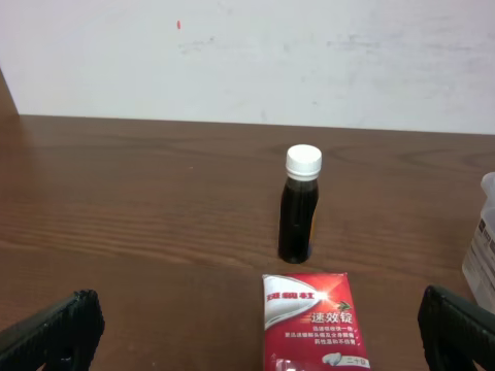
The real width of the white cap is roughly 0.03 metres.
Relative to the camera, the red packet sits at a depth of 0.22 metres.
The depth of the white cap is 0.28 metres.
